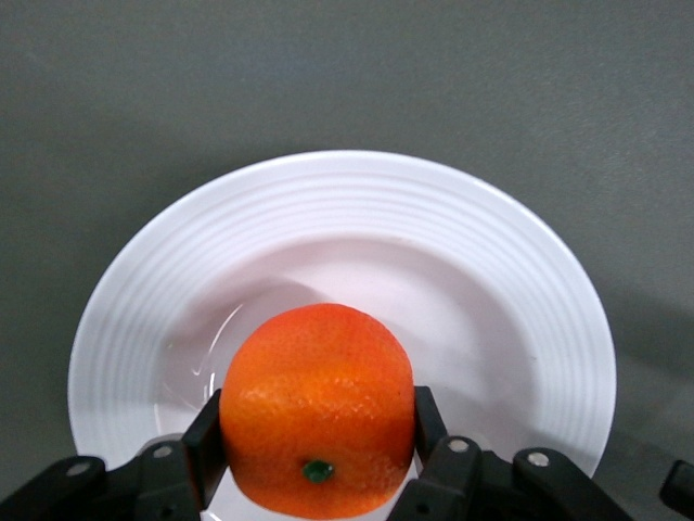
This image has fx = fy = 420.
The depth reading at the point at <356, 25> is 6.2 inches.
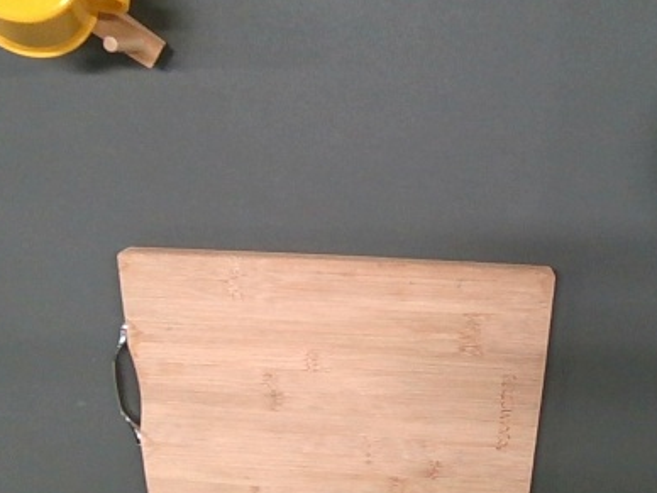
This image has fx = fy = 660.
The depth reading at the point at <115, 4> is 17.0 inches.
